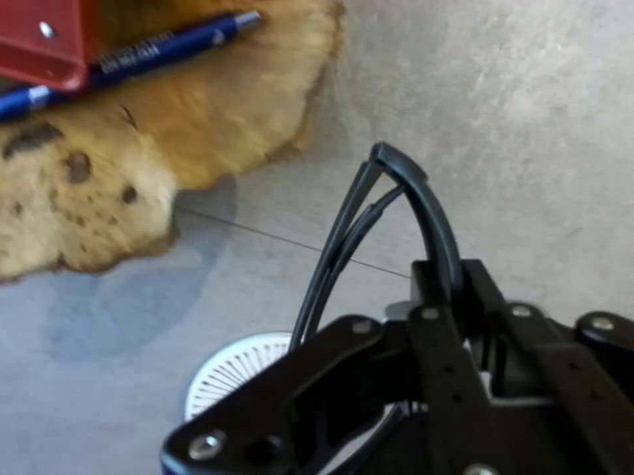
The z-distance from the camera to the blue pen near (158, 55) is 20.0 centimetres.
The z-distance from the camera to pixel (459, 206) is 29.4 centimetres.
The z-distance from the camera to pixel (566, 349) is 9.9 centimetres.
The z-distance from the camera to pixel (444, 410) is 8.3 centimetres.
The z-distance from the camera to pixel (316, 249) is 28.7 centimetres.
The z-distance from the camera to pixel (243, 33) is 19.9 centimetres.
